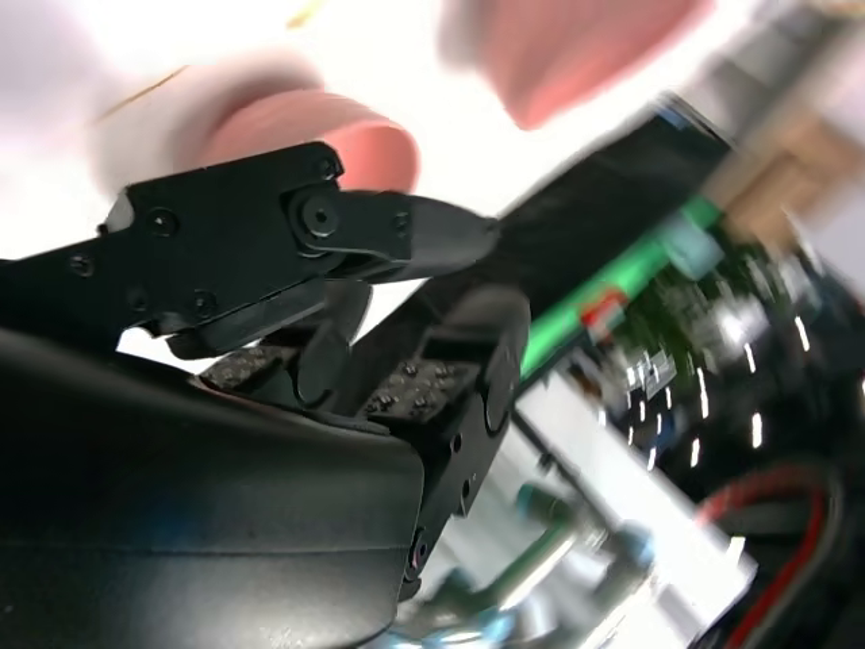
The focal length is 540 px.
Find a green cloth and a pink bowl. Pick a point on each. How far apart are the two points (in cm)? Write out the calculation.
Green cloth: at (638, 264), depth ≈ 102.6 cm
Pink bowl: at (376, 149), depth ≈ 26.4 cm
Difference across the image ≈ 42.1 cm
Depth difference = 102.6 - 26.4 = 76.2 cm
Total distance = √(difference across the image² + depth difference²) = √(42.1² + 76.2²) = 87.1 cm
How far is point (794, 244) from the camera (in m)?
2.172
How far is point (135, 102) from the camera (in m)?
0.203
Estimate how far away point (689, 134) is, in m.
1.064
